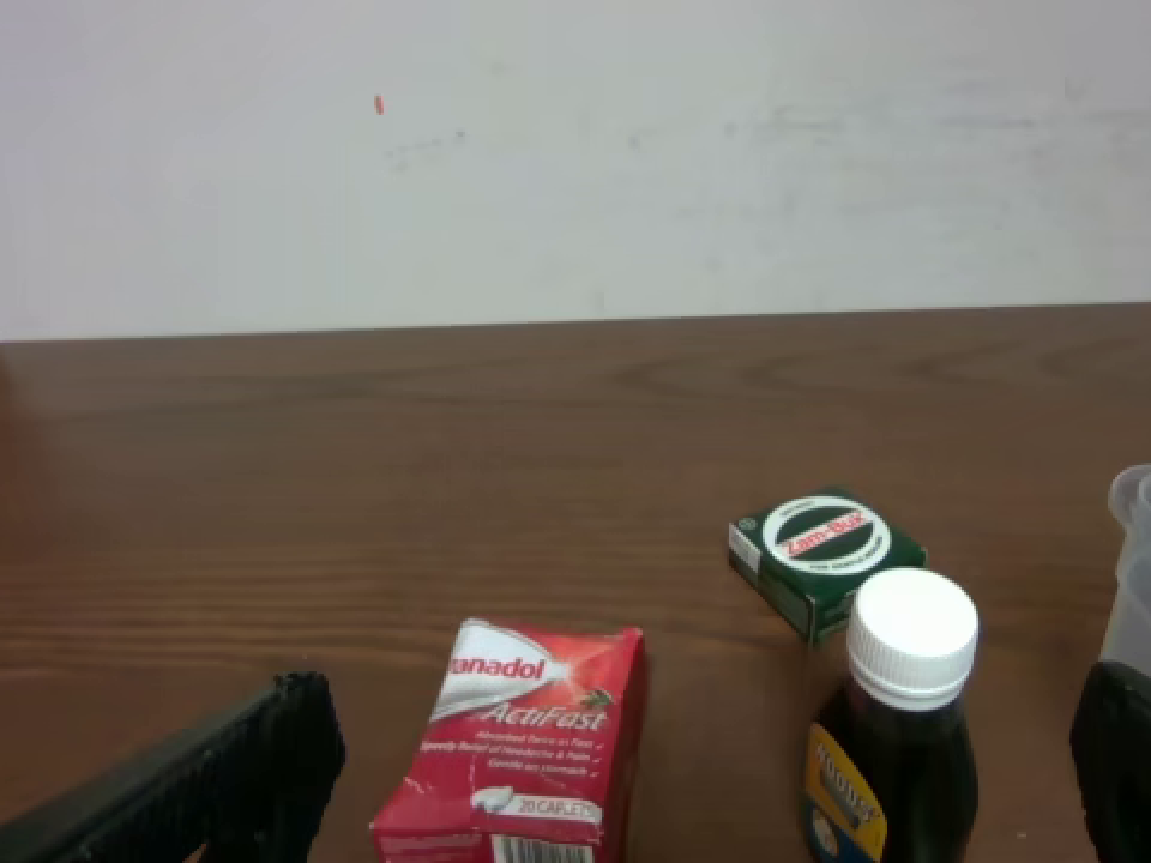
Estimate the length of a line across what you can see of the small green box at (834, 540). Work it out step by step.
Actual size ≈ 6.4 cm
Endpoints: (761, 594), (876, 511)
Size in pixels = √((876 − 761)² + (594 − 511)²) = 142 px
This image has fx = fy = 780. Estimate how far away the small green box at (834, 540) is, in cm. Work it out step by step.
Distance from the camera = focal length × actual size ÷ size in pixels = 780 × 6.4 ÷ 142 = 35.2 cm
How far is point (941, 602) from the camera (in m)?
0.19
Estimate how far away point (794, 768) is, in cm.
27.8
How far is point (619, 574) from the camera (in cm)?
37.1
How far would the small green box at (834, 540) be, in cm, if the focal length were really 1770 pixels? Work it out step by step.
Distance from the camera = focal length × actual size ÷ size in pixels = 1770 × 6.4 ÷ 142 = 79.8 cm
